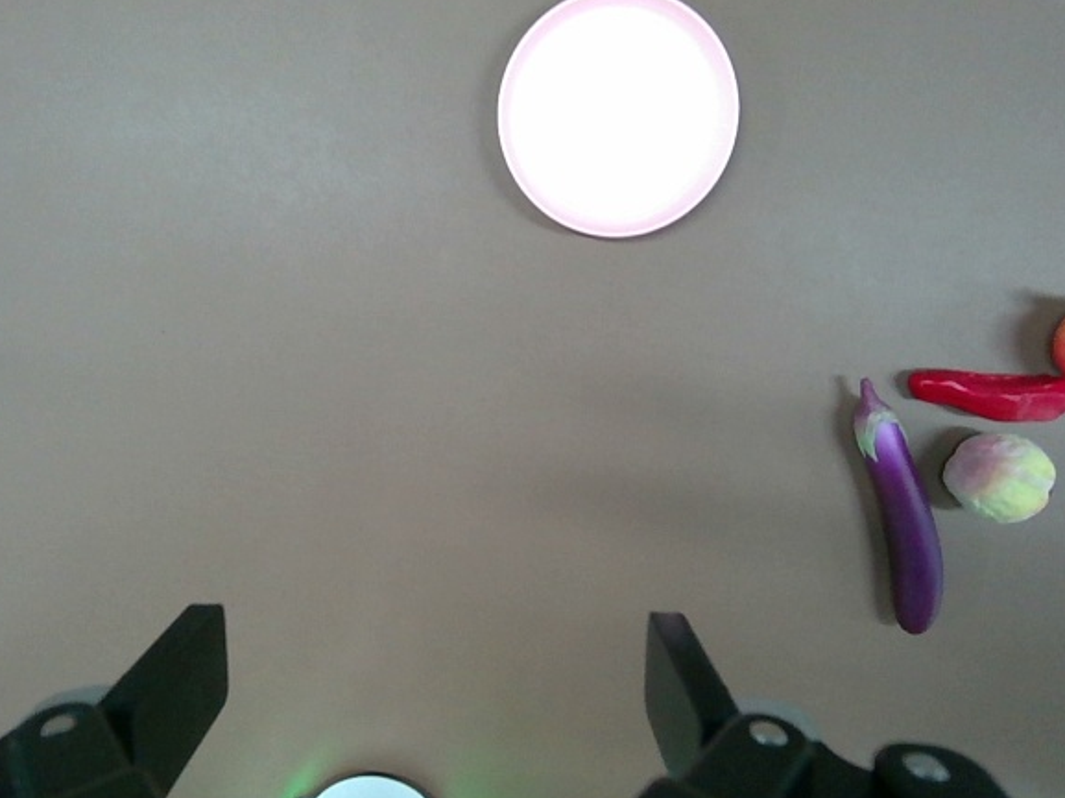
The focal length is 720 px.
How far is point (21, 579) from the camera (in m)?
0.703
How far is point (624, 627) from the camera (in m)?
0.698
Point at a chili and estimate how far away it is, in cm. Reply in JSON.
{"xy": [999, 398], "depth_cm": 61.4}
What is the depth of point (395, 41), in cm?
61.2
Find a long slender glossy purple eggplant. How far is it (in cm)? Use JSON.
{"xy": [909, 523], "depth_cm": 64.1}
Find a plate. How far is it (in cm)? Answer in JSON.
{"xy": [617, 106], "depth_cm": 61.2}
